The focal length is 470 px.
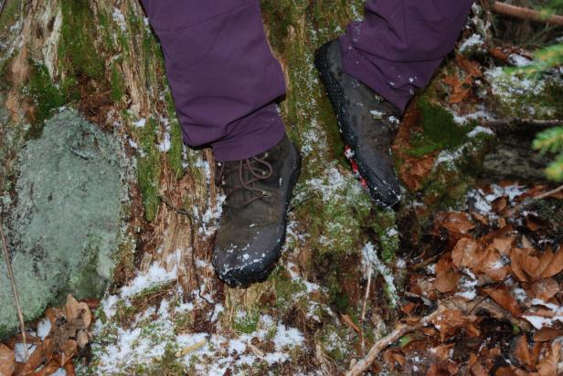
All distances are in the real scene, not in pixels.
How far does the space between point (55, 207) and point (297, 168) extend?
1.22 meters

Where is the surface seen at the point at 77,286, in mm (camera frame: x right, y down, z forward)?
(-1018, 490, 2350)

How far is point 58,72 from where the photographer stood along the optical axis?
2375 millimetres

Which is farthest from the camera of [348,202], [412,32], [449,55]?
[449,55]

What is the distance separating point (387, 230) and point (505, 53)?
1.60 meters

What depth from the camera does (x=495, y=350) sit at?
92.6 inches

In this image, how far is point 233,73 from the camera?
1.97 m

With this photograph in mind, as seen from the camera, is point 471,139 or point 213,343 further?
point 471,139

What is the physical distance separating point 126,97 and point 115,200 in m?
0.53

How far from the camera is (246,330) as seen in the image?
2219mm

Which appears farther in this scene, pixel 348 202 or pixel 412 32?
pixel 348 202

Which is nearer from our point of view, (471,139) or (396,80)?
(396,80)

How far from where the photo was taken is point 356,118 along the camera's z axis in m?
2.42

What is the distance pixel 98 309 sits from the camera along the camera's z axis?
2266 millimetres

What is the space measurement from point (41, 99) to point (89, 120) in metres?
0.25

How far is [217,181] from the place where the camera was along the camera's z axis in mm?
2352

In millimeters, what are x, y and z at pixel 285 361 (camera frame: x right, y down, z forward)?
(19, 798, 2160)

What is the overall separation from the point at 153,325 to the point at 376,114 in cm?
150

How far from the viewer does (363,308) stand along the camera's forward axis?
7.89 feet

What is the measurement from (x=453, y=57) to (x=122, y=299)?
2.50 metres

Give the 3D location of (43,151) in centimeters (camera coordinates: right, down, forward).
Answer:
(-119, -18, 235)

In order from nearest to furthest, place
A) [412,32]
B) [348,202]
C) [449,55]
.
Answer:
[412,32] < [348,202] < [449,55]

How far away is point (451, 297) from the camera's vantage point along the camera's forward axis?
254 centimetres
